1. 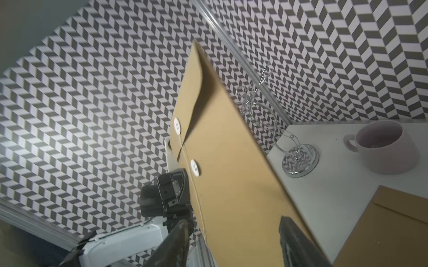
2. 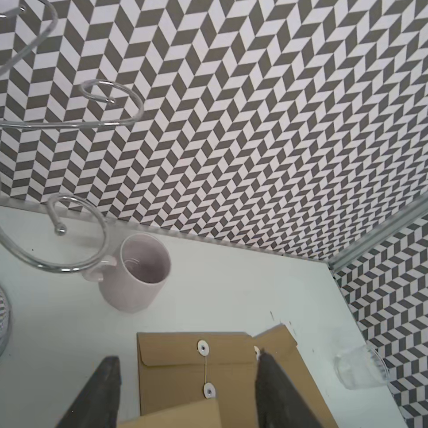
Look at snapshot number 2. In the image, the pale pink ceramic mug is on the left.
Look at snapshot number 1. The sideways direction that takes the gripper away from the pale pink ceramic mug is left.
